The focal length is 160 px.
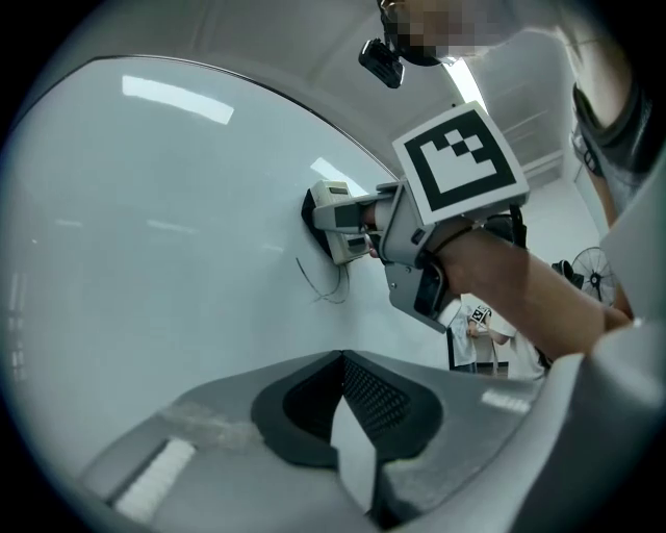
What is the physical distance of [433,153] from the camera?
8.5 centimetres

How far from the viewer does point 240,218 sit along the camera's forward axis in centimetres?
13.8

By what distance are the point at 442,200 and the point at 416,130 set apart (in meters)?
0.057

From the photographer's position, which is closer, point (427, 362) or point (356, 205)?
point (356, 205)

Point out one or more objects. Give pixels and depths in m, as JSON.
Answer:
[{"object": "eraser", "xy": [330, 194], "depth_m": 0.179}]

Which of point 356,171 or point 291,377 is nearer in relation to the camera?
point 291,377

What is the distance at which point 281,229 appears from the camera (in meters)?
0.165

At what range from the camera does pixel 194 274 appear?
103 mm

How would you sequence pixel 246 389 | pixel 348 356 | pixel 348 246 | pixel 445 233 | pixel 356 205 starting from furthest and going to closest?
1. pixel 348 246
2. pixel 356 205
3. pixel 445 233
4. pixel 348 356
5. pixel 246 389

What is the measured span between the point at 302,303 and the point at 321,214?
0.096m

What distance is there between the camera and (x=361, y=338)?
19.8 cm

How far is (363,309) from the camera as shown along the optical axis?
0.215 m

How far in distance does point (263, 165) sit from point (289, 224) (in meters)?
0.086

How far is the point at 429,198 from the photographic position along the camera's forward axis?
9.5 cm

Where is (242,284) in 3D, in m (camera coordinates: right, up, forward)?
(-0.081, -0.015, 0.128)

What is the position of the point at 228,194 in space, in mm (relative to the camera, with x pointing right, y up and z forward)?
(-106, 75, 132)

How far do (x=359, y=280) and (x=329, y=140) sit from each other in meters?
0.285

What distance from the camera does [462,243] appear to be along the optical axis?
0.108m
